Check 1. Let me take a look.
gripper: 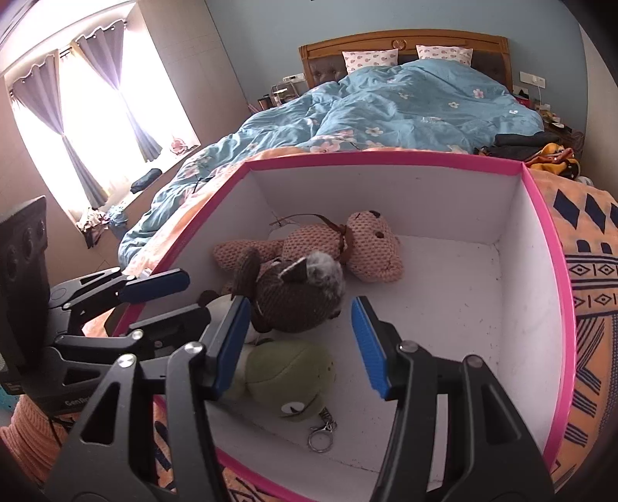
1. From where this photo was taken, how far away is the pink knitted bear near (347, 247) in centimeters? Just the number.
19.5
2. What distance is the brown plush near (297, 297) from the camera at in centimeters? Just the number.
15.2
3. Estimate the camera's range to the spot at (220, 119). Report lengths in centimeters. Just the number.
225.2
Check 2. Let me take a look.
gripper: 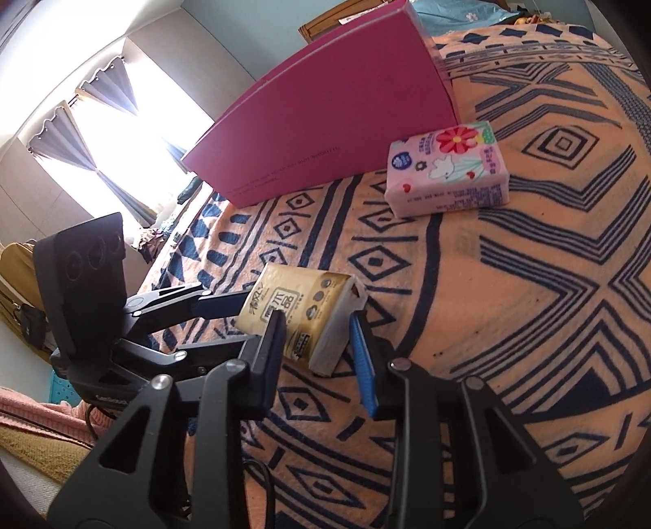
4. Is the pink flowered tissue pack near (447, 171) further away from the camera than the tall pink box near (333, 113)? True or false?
False
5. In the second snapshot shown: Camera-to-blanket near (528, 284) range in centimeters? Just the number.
8.3
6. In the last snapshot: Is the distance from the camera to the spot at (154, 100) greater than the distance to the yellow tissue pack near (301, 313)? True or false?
True
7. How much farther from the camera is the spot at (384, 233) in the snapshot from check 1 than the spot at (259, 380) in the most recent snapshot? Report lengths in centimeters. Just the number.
12.4
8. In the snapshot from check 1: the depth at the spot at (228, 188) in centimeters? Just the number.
24.6
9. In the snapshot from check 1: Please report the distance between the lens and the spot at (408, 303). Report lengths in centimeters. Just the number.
19.3
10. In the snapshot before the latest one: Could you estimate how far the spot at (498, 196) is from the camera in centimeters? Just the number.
15.2
